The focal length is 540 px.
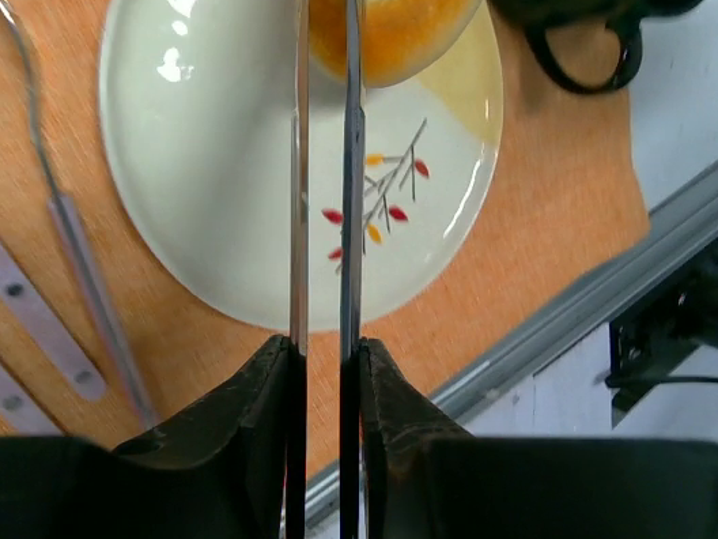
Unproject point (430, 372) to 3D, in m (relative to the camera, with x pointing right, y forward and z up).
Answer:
(0.044, 0.326, -0.063)

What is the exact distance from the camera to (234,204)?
0.783ft

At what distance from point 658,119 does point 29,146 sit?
42.5 cm

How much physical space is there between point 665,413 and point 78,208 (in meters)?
0.577

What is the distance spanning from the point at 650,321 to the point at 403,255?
0.300m

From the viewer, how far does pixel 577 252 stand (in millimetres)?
379

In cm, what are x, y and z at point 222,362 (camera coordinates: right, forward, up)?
(-6.7, 26.0, -4.6)

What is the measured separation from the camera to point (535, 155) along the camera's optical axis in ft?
1.128

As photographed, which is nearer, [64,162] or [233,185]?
[64,162]

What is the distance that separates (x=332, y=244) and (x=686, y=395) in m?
0.492

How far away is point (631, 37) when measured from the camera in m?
0.263

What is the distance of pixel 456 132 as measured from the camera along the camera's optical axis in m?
0.295

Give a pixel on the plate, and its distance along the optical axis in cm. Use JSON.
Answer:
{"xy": [195, 149], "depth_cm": 22.4}

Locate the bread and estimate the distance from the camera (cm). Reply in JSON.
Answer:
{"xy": [397, 27], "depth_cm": 19.7}

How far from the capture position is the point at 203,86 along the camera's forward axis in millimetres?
220

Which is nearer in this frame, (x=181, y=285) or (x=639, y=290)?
(x=181, y=285)

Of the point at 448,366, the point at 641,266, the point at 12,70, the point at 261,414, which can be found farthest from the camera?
the point at 641,266

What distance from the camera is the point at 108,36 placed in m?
0.194

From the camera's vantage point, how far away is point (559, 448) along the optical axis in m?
0.033
